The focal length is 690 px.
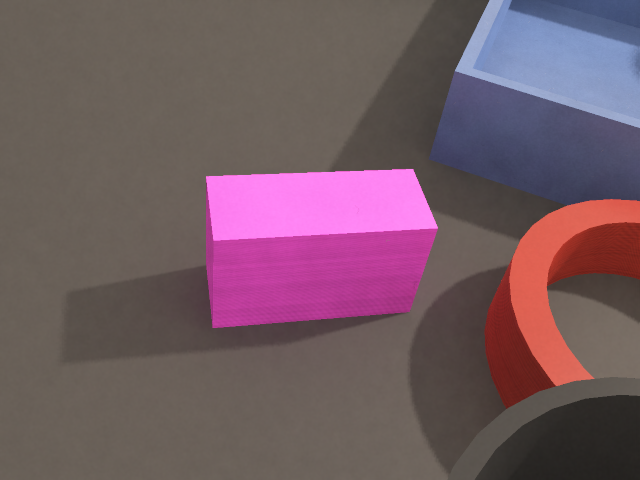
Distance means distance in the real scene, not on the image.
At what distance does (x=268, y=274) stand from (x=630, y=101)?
20.4 centimetres

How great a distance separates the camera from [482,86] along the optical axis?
0.771ft

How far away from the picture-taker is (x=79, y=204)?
225 mm

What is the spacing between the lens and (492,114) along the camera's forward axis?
0.241 metres

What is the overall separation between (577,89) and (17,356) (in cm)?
24.9

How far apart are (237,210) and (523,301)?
80mm

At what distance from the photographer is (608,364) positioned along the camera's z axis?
0.205m

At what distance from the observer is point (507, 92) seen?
0.765ft

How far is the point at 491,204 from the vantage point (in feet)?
0.817

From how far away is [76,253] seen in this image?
0.690 feet

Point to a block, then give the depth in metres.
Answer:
(314, 245), 0.180 metres

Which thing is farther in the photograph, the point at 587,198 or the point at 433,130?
the point at 433,130

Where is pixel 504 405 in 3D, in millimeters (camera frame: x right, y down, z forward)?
(51, 46, 190)

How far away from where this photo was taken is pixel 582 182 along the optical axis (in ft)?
0.803

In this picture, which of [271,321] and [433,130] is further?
[433,130]

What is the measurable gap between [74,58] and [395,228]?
0.563ft

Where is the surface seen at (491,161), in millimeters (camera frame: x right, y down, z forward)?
(63, -29, 253)

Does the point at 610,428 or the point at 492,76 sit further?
the point at 492,76
